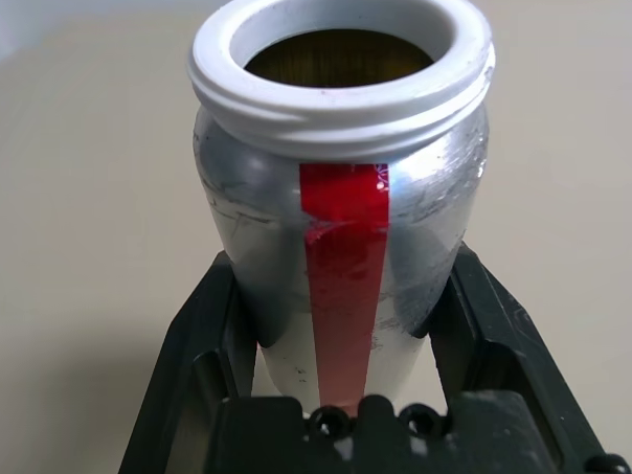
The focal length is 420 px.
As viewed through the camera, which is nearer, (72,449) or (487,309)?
(487,309)

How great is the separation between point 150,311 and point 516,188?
0.820 ft

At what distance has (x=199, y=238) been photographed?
10.54 inches

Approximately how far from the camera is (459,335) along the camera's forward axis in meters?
0.085

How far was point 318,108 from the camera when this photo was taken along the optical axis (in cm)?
5.3

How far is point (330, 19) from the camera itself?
7.7 centimetres

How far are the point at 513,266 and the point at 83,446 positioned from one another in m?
0.236

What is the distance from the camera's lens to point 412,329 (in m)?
0.092

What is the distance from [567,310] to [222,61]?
0.753ft

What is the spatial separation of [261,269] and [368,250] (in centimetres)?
2.1

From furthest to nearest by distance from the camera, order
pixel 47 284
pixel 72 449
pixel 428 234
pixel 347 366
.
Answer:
1. pixel 47 284
2. pixel 72 449
3. pixel 347 366
4. pixel 428 234

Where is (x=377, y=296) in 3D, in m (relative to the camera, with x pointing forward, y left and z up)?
(0.075, -0.011, -0.011)

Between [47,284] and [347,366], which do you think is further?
[47,284]

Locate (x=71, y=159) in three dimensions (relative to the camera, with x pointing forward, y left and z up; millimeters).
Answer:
(350, 211, 67)

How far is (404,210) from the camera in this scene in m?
0.061

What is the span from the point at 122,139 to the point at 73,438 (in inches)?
11.03

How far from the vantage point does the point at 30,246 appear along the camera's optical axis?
26.3cm

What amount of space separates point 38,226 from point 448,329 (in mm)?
290

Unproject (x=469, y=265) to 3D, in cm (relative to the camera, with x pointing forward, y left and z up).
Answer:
(9.6, -3.5, -0.7)

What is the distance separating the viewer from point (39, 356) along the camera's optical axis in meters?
0.200

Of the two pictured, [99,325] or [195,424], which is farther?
[99,325]

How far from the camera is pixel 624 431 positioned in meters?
0.174

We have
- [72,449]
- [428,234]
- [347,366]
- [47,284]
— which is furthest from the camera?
[47,284]
